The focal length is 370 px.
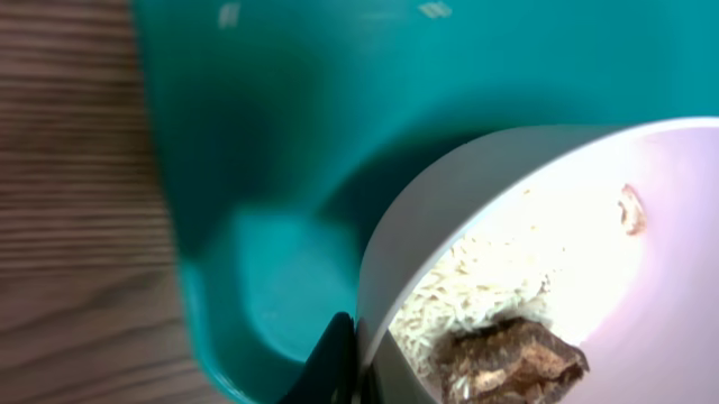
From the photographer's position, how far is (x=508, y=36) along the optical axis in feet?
0.39

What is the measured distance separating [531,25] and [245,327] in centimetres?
14.3

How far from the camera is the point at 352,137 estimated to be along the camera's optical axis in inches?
4.71

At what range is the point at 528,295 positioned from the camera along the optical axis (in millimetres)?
126

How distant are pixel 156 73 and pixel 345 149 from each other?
0.06m

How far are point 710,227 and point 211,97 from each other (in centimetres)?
15.2

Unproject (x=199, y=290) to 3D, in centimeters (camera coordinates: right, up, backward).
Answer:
(-5.0, -2.9, -11.6)

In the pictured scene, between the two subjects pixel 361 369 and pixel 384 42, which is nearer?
pixel 361 369

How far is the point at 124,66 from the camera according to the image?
0.10 metres

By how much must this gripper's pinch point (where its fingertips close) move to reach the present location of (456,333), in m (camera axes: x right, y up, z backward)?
(0.035, -0.011, -0.030)

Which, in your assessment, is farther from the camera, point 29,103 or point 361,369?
point 29,103

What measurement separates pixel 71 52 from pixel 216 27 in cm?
4.0

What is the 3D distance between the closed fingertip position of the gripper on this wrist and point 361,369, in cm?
2.4

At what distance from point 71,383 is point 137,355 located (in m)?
0.03

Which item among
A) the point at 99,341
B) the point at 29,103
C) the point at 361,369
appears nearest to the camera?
the point at 361,369

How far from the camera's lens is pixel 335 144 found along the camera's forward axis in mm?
119

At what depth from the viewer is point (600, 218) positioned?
0.385 feet

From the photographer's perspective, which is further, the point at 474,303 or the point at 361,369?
the point at 474,303

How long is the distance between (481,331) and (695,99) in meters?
0.12

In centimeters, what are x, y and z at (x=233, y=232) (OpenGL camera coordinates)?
(-4.1, -1.1, -12.2)

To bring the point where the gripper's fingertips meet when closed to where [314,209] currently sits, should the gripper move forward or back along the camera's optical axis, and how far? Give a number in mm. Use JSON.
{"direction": "forward", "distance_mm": 31}

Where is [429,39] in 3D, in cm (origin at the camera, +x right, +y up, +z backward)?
(2.3, 5.1, -11.4)

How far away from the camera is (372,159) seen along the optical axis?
4.86 inches

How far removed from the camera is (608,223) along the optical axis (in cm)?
11.8

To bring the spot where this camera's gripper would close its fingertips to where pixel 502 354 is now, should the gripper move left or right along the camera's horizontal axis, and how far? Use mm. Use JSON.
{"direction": "right", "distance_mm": 49}

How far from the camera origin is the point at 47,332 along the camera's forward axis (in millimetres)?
124

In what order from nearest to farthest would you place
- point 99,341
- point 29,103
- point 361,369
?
point 361,369 < point 29,103 < point 99,341
